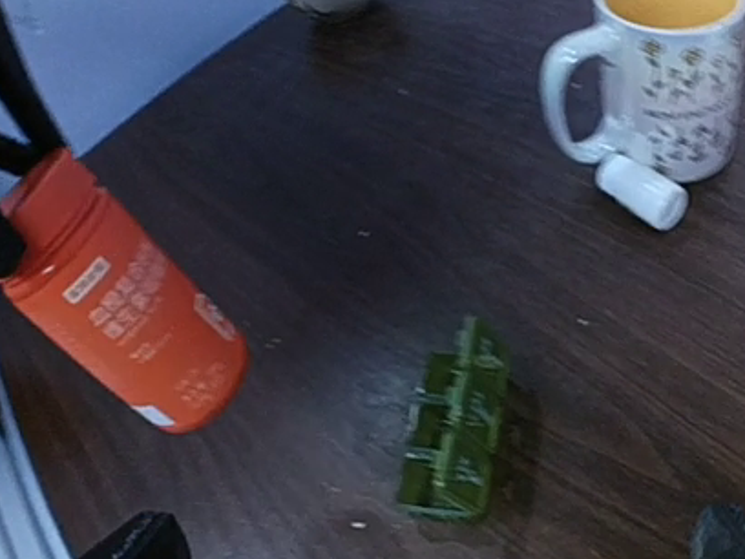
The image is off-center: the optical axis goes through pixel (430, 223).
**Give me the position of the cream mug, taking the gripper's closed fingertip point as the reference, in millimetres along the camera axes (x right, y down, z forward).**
[120, -149, 203]

